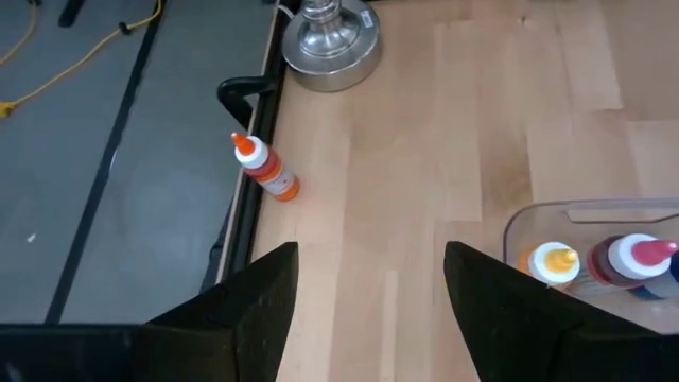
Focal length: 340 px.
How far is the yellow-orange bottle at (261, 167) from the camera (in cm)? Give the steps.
True span ~ 3.3 cm
Endpoints: (253, 178), (274, 152)
Span in pixels = sqrt((274 - 253)**2 + (178 - 152)**2) = 33 px
Depth = focal length * true span / span in pixels = 340 * 3.3 / 33 = 34.0 cm
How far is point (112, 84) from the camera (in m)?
1.930
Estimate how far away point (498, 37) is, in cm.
41.4
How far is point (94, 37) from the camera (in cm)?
212.3
